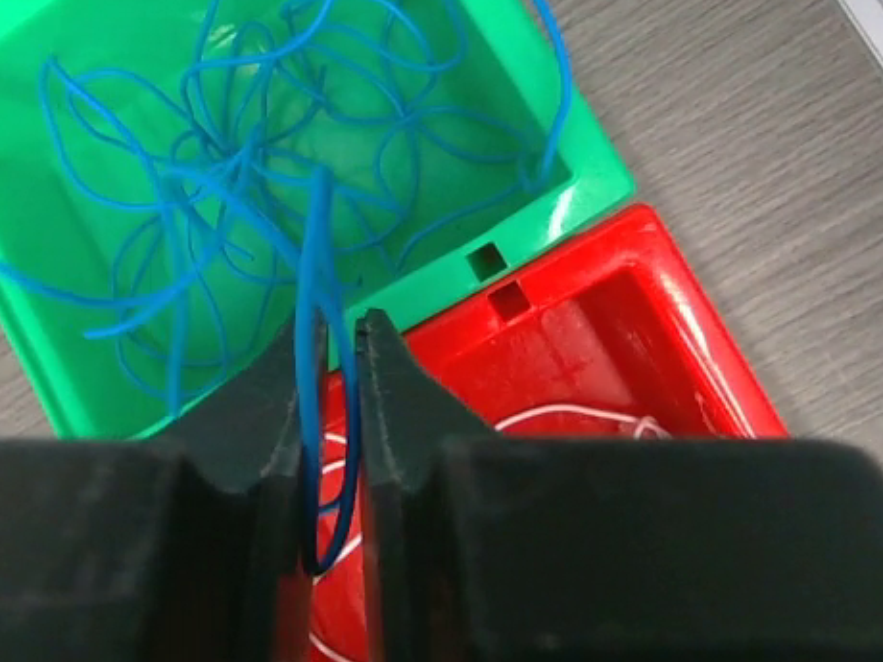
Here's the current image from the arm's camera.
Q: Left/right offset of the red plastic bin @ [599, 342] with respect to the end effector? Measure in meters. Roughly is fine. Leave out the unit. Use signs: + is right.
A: 0.08
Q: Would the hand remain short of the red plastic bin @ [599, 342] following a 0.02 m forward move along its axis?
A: Yes
